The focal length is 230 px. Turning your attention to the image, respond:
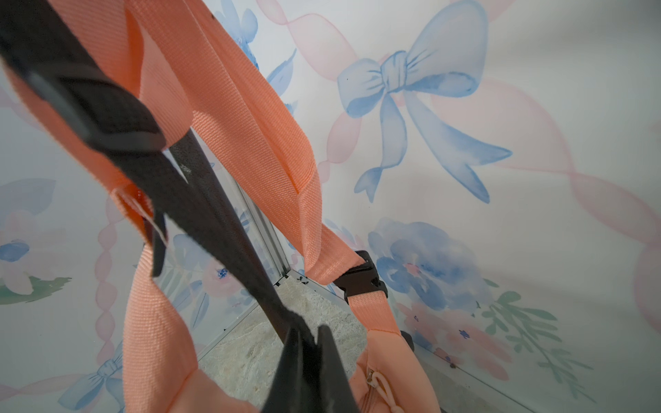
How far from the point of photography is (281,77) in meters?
0.327

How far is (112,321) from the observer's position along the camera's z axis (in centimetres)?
43.4

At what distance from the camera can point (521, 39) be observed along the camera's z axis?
0.512 ft

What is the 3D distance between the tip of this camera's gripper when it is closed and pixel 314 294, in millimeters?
455

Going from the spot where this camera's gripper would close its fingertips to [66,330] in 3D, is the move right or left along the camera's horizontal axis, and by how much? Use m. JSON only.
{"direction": "left", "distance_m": 0.424}

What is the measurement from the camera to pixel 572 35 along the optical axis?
5.55 inches

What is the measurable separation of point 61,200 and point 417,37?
21.19 inches

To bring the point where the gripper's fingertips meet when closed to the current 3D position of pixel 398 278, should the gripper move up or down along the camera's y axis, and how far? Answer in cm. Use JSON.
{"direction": "down", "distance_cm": 5.3}

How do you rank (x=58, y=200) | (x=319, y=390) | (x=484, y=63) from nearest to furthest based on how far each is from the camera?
(x=319, y=390) → (x=484, y=63) → (x=58, y=200)

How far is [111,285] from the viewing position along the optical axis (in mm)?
426

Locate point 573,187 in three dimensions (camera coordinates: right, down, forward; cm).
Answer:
(19.2, -1.4, 17.2)

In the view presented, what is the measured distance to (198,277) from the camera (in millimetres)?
531

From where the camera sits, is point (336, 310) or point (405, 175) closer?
point (405, 175)

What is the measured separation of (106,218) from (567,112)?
23.70 inches

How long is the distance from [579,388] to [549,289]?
4.44 inches

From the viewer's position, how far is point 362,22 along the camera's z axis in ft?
0.724

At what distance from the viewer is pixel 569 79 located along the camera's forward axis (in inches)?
5.89

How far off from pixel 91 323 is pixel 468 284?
608 mm

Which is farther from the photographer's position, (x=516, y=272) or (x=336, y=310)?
(x=336, y=310)

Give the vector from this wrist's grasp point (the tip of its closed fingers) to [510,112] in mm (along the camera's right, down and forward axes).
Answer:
(149, -119, 82)

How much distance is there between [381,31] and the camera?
21.4 centimetres

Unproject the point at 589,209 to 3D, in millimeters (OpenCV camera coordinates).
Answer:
(203, 2, 171)

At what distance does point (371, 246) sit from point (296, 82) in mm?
249

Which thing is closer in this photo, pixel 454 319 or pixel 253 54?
pixel 454 319

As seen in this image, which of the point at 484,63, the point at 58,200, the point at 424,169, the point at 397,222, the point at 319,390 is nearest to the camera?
the point at 319,390

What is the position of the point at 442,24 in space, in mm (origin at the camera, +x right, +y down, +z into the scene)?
(99, -133, 181)

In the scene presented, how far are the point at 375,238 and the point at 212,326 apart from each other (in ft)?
1.526
